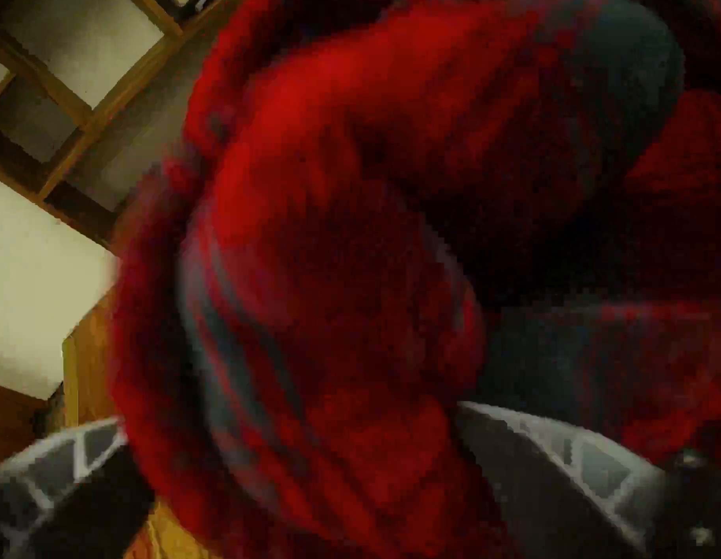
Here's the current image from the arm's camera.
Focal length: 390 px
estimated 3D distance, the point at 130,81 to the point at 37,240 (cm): 77.0
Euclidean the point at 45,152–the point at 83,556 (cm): 160.3
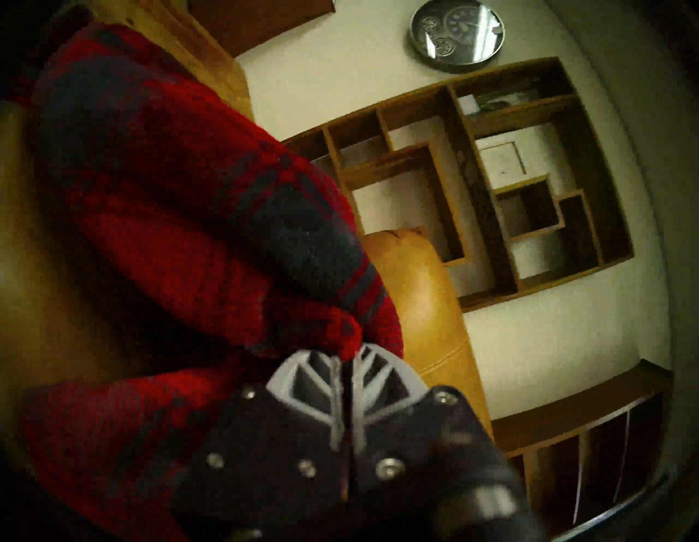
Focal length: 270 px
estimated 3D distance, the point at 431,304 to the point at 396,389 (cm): 45.9
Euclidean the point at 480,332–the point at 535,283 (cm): 40.0
